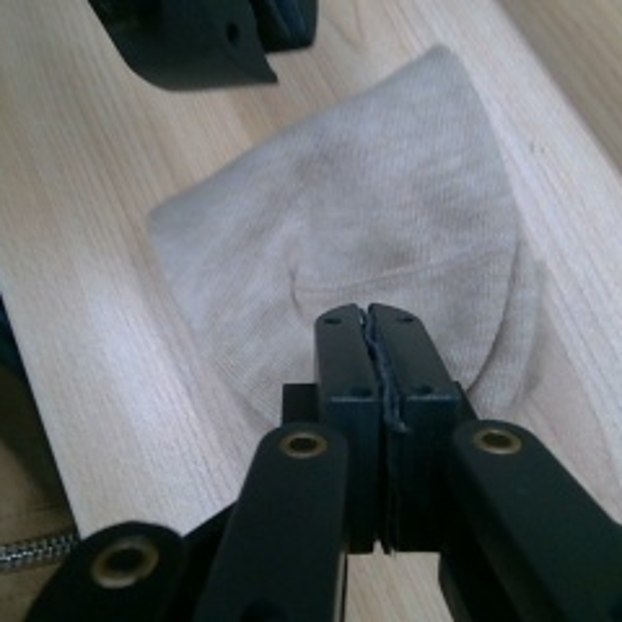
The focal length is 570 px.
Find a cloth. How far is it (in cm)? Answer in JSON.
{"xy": [364, 221], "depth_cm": 15.2}
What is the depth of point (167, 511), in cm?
14.0
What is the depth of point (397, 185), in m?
0.155
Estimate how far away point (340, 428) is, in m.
0.065
